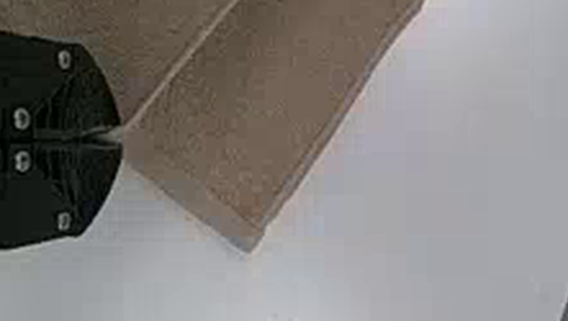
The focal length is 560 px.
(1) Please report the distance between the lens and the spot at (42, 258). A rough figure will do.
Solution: ~11 inches
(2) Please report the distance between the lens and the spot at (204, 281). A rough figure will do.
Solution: ~13 inches
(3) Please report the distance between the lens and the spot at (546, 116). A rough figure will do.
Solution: ~18 inches
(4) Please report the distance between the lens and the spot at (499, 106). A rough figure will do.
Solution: ~17 inches
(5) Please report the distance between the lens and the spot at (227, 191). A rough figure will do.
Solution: ~12 inches
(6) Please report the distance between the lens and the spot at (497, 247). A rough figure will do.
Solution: ~18 inches
